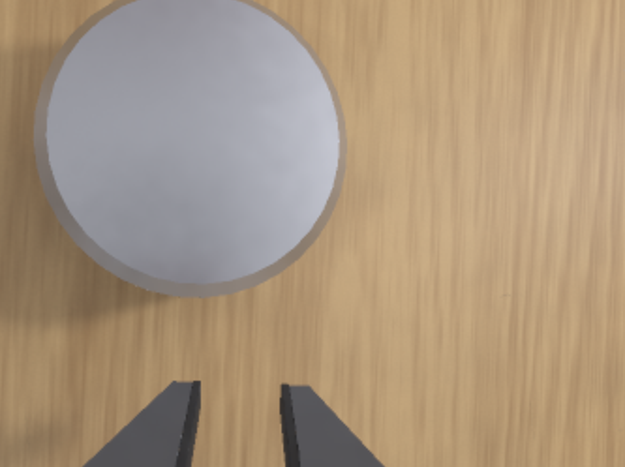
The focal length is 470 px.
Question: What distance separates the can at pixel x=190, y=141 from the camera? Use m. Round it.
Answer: Somewhere near 0.12 m.

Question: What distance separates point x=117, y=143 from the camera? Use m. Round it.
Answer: Somewhere near 0.12 m.

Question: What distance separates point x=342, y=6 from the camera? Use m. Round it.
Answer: Somewhere near 0.18 m.

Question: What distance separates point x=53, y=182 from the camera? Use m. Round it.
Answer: Somewhere near 0.11 m.

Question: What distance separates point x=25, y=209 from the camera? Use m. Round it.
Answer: Somewhere near 0.14 m.

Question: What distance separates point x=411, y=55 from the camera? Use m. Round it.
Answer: Somewhere near 0.18 m.

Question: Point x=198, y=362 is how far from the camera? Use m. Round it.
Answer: That's 0.15 m.

